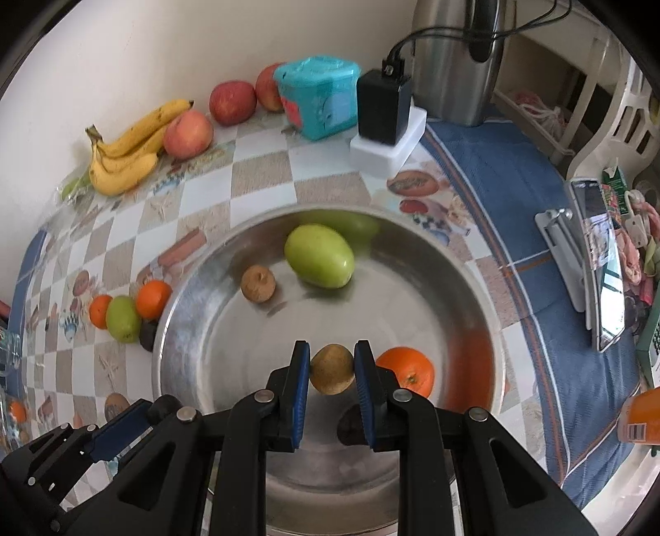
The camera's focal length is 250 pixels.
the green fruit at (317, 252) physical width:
5 centimetres.
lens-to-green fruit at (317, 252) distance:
16 centimetres.
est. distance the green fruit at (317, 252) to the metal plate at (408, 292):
7 centimetres.
